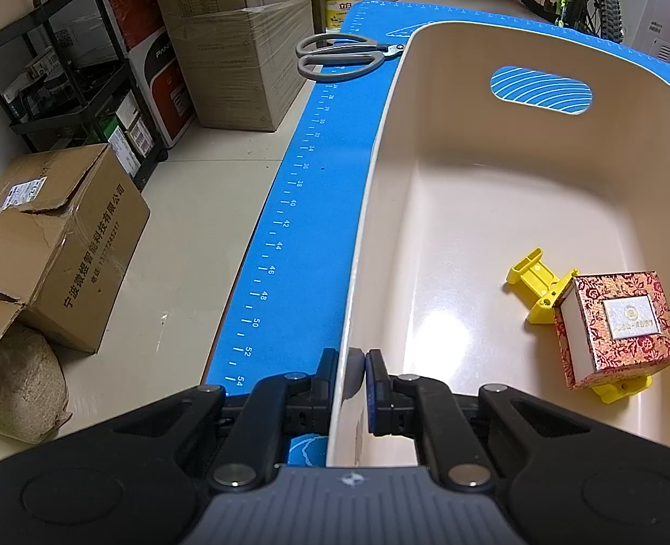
Input: Give the range difference of the spot at pixel column 649, row 93 relative to the patterned red box at column 621, row 329. Use centimeters. No need to be exact. Leave out the unit.
Output: 4
Input: Which of the spot at pixel column 405, row 246 and the spot at pixel column 469, row 524 is at the greater distance from the camera?
Output: spot at pixel column 405, row 246
Input: I want to know how far the spot at pixel column 412, row 172 is from the patterned red box at column 621, row 329. Use centimeters. No need to be exact. Leave out the unit.
Output: 19
Input: quick check: the spot at pixel column 335, row 229 or the spot at pixel column 380, row 53 closer to cam?
Output: spot at pixel column 335, row 229
